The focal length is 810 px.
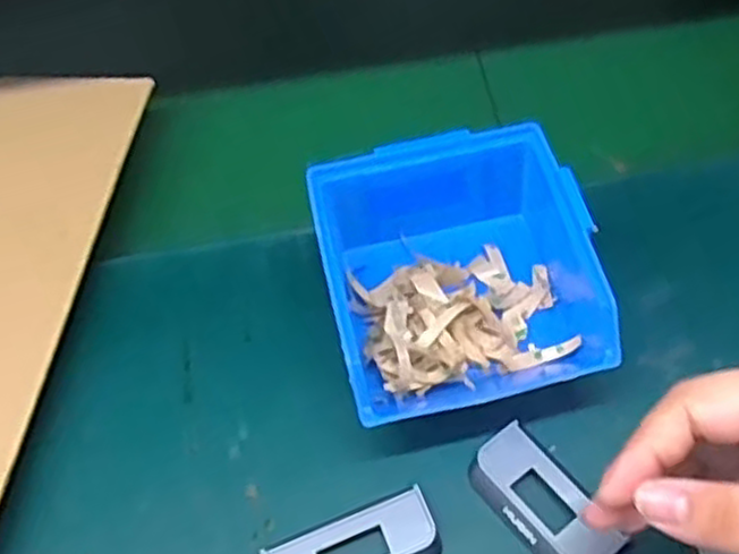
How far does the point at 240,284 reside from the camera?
45.3cm

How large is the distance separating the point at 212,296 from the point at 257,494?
0.386 ft

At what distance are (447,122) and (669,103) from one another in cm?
15.1

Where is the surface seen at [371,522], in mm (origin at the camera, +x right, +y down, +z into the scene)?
(1, 110, 360)

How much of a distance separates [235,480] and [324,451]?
4.3cm

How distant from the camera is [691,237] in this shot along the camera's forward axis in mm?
431

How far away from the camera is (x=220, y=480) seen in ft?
1.27

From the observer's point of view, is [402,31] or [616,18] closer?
[616,18]

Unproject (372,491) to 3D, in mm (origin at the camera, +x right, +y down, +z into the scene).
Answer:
(2, 99, 375)

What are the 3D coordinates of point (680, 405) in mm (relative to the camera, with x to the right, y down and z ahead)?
(100, 41, 251)

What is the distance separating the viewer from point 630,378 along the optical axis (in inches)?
15.58

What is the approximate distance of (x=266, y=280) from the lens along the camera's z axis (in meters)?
0.45

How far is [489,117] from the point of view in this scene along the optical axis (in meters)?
0.53

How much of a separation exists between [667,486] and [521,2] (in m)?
0.63

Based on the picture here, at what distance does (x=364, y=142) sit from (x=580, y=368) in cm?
22.1

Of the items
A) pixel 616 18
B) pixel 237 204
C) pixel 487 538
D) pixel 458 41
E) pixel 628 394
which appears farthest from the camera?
pixel 458 41

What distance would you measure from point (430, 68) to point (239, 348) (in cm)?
24.4

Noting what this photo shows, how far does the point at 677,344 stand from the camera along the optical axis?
40.0 cm

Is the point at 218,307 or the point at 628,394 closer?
the point at 628,394

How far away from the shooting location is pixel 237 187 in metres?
0.51

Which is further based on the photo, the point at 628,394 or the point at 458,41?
the point at 458,41

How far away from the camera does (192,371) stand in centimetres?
42.2

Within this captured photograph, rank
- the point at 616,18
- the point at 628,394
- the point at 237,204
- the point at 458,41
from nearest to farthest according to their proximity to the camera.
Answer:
the point at 628,394 < the point at 237,204 < the point at 616,18 < the point at 458,41
